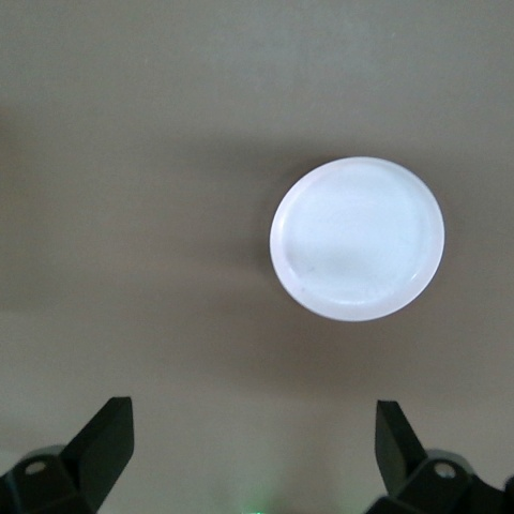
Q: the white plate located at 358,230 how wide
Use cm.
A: 18.5 centimeters.
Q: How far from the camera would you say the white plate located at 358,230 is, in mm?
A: 449 millimeters.
